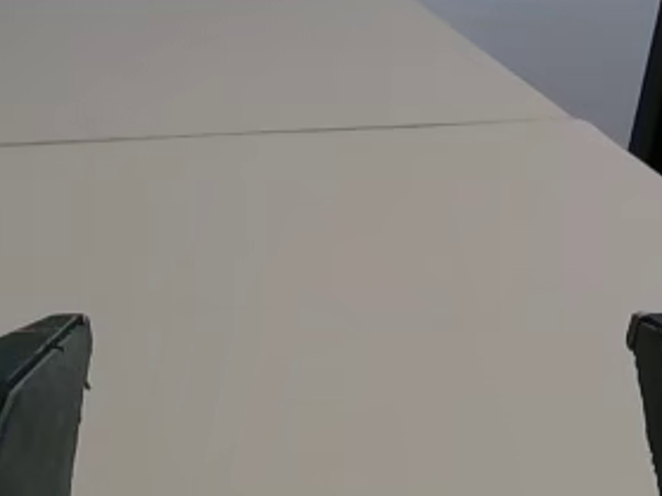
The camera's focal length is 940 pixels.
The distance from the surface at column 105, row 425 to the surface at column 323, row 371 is 7 cm.
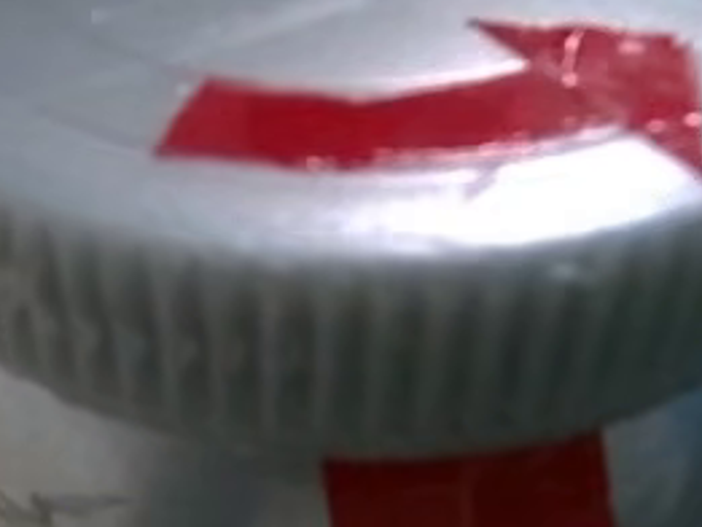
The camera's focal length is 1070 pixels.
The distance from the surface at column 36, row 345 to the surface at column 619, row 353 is 3 cm.
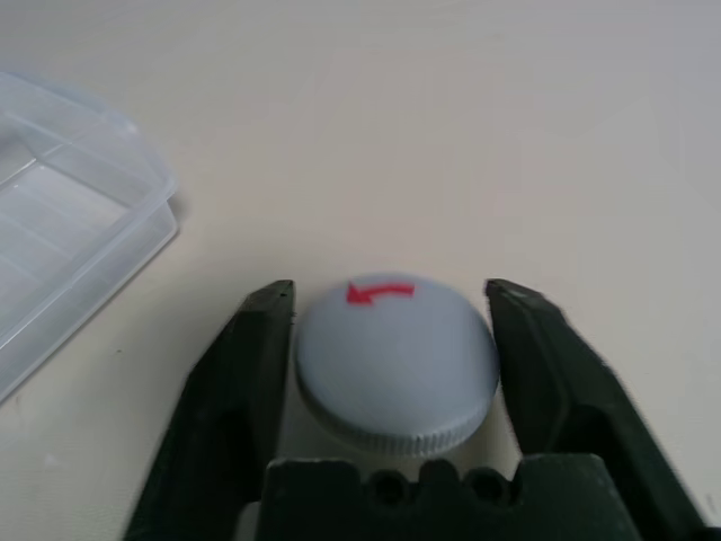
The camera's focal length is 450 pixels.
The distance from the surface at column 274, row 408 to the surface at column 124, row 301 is 9 cm.
